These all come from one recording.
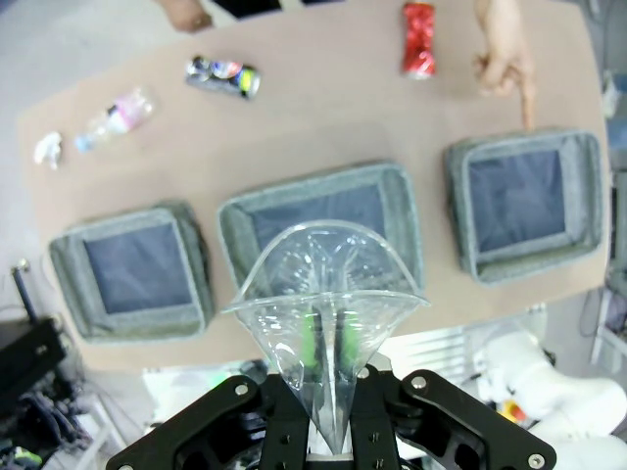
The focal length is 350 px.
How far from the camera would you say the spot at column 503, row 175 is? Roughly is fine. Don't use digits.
fifty-five centimetres
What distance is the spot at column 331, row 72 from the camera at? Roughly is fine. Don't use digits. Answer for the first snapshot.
fifty-three centimetres
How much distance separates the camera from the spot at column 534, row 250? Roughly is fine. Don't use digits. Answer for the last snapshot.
fifty-eight centimetres
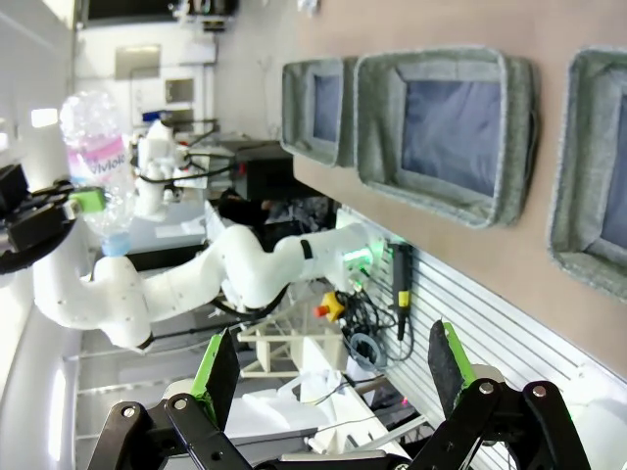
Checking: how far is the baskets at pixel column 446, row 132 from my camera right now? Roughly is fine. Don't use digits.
fifty-one centimetres
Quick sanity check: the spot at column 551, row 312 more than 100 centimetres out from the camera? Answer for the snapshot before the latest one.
yes
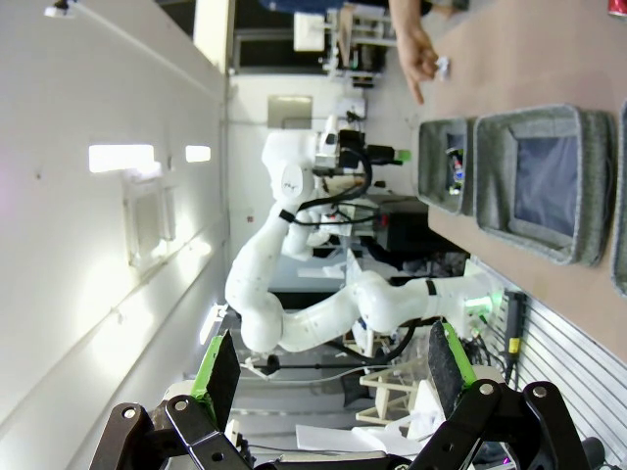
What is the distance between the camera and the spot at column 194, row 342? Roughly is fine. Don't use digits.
four hundred twenty-four centimetres
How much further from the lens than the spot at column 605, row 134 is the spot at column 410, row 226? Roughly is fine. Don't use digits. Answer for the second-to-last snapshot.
thirty-five centimetres
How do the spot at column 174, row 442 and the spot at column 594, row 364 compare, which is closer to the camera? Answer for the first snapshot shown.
the spot at column 174, row 442
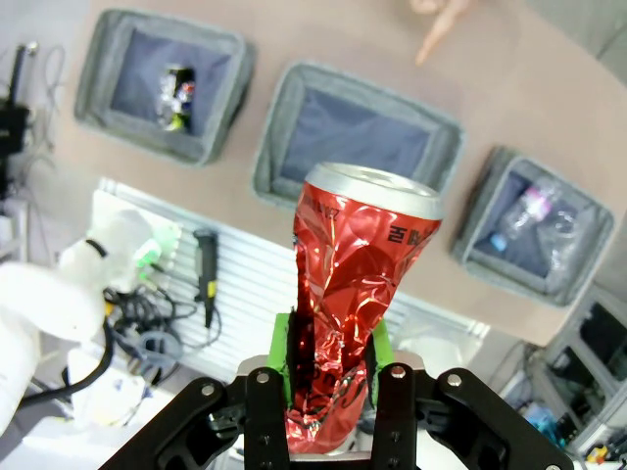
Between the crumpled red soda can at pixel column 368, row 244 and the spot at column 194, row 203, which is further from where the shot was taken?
the spot at column 194, row 203
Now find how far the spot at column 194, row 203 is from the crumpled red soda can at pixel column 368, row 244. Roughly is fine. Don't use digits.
fifty-eight centimetres
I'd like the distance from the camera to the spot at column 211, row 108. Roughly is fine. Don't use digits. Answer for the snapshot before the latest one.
five hundred twenty-seven centimetres
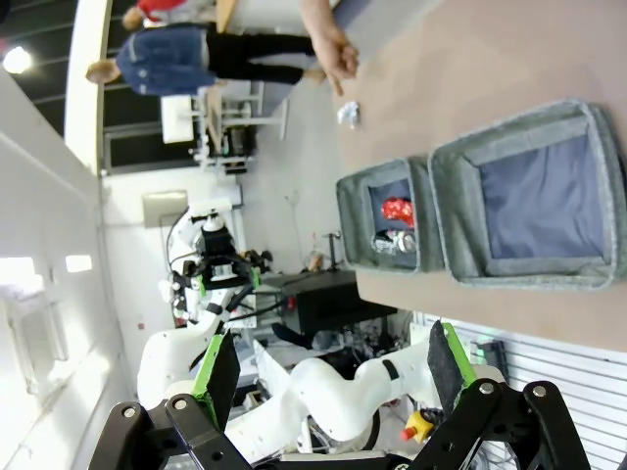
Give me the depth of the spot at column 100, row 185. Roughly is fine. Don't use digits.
five hundred twenty-nine centimetres
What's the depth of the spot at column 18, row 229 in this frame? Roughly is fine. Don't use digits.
two hundred twenty-six centimetres
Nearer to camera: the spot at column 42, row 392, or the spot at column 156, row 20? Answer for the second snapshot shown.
the spot at column 42, row 392
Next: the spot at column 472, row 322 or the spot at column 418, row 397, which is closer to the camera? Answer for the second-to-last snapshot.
the spot at column 418, row 397
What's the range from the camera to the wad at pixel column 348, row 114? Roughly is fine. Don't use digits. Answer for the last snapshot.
eighty-seven centimetres
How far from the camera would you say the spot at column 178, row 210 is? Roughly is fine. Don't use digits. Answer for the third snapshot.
three hundred ninety centimetres
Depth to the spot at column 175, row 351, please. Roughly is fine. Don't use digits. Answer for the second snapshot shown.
three hundred fifty-eight centimetres
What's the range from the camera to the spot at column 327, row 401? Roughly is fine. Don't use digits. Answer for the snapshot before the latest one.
fourteen centimetres
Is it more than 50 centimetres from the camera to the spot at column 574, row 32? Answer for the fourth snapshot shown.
yes
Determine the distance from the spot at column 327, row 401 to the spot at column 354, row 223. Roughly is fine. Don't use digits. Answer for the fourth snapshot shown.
eight centimetres
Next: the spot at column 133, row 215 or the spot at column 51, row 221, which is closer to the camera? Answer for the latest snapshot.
the spot at column 51, row 221
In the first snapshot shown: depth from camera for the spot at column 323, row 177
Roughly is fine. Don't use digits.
fifty-two centimetres
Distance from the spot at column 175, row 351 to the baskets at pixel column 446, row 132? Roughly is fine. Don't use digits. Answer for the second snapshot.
three hundred seventy-five centimetres
